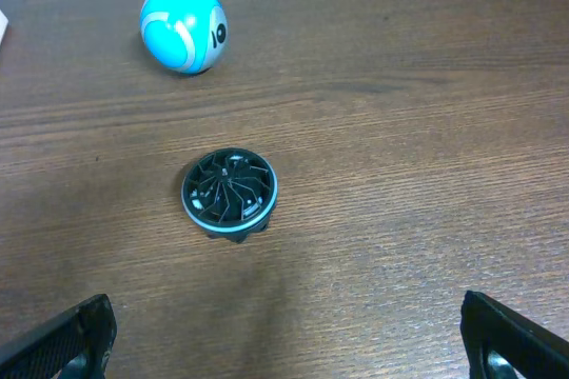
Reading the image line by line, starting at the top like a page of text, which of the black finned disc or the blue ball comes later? the black finned disc
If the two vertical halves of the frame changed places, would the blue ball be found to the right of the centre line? yes
